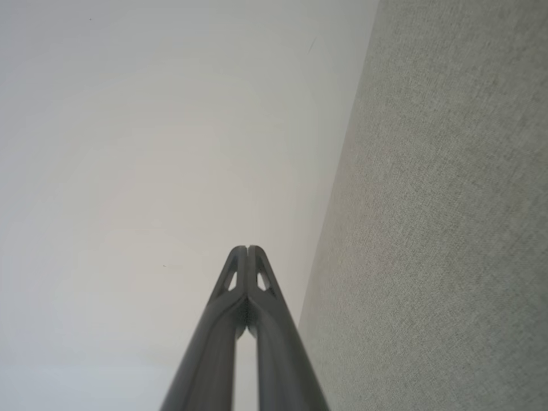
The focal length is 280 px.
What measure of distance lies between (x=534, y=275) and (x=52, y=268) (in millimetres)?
815

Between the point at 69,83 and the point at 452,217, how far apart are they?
57.8cm

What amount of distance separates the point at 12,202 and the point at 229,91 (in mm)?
508

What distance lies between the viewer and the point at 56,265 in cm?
61.2

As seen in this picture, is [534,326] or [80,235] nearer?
[534,326]

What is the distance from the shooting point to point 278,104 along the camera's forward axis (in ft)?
1.735

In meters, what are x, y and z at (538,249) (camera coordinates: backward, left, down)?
(-0.114, -0.102, 0.017)

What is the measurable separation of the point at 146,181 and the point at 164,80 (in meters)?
0.196

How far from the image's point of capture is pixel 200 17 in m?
0.447

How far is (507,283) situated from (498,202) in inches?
1.40

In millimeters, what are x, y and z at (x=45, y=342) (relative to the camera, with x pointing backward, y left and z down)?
(-725, 667, 398)

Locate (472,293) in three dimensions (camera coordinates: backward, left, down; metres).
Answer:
(-0.142, -0.097, 0.043)

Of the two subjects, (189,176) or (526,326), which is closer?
(526,326)

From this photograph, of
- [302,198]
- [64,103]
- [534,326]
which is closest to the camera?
[534,326]

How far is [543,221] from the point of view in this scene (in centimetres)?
11.3

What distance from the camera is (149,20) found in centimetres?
43.8

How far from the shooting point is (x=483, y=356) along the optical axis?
13.5cm

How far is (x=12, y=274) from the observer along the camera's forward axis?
610mm

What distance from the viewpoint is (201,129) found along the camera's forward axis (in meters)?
0.531

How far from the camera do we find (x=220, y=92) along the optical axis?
1.655 ft

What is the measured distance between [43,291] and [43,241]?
0.160m

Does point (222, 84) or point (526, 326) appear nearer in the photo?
point (526, 326)

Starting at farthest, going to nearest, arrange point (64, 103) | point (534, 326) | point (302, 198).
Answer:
point (302, 198) → point (64, 103) → point (534, 326)
